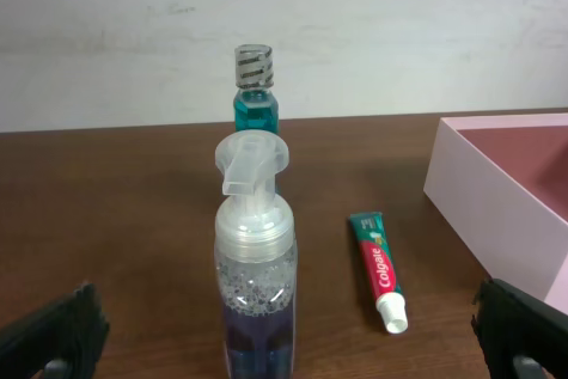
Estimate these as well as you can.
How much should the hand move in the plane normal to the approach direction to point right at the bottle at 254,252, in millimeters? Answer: To center the bottle at 254,252 on the tool axis, the gripper moves 17 millimeters to the left and 42 millimeters down.
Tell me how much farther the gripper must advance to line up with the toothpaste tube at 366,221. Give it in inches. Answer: 9.5 inches ahead.
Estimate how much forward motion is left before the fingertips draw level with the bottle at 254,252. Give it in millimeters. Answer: 71 millimeters in the pointing direction.
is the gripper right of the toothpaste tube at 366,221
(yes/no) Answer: no
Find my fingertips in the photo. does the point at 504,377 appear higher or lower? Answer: In the photo, the point at 504,377 appears lower than the fingertips.
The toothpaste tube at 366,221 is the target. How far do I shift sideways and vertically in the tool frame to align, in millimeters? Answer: It's 70 millimeters to the right and 142 millimeters down.
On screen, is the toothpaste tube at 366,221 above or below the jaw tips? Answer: The toothpaste tube at 366,221 appears above the jaw tips in the image.
